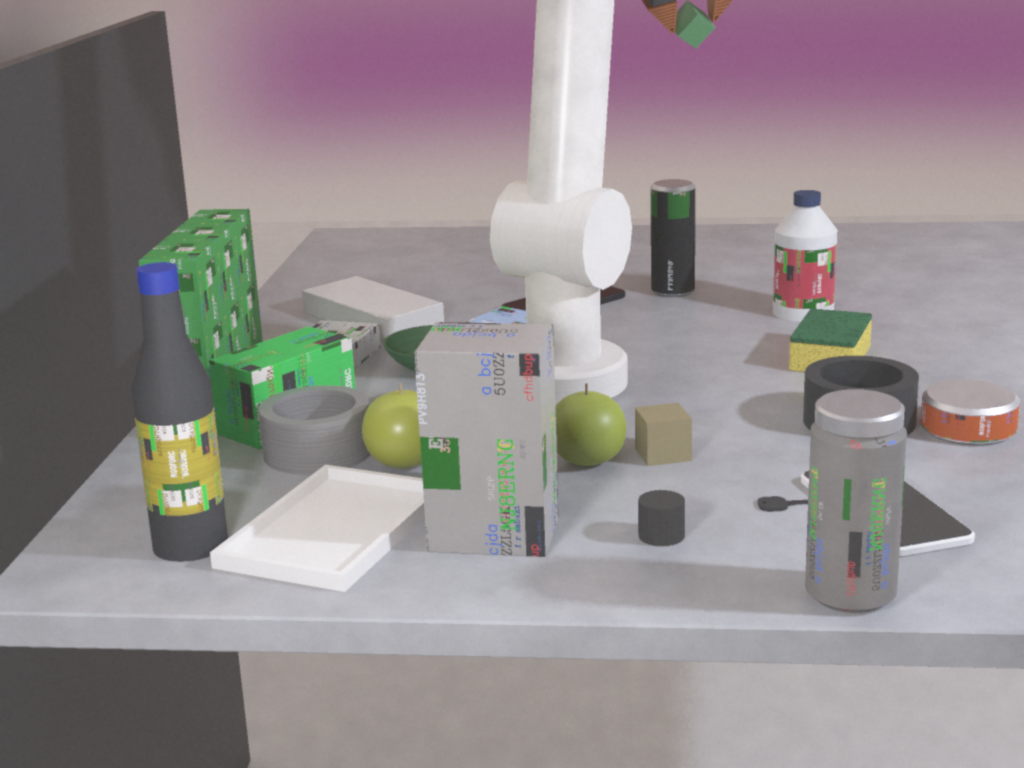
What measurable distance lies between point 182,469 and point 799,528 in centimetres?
48.6

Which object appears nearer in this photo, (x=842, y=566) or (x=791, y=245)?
(x=842, y=566)

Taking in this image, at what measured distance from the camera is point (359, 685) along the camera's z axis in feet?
8.936

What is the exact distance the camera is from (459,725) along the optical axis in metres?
2.589

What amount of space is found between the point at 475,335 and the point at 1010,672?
6.210 ft

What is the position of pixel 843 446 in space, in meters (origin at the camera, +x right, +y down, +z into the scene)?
(0.225, 0.042, 1.004)

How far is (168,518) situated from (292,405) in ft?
0.814

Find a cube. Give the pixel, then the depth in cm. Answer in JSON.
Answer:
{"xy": [692, 24], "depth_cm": 159.0}

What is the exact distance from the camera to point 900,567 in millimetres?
1112

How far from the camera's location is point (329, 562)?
1147 millimetres

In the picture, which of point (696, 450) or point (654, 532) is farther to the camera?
point (696, 450)

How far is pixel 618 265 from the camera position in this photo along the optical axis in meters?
1.446

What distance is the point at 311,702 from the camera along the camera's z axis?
8.779ft

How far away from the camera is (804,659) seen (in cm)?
104.2

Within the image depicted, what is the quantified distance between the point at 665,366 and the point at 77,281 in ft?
2.386

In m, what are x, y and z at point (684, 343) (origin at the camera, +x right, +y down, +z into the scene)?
(0.188, -0.044, 1.615)

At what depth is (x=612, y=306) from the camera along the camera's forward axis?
5.743 feet

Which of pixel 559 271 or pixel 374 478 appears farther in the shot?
pixel 559 271
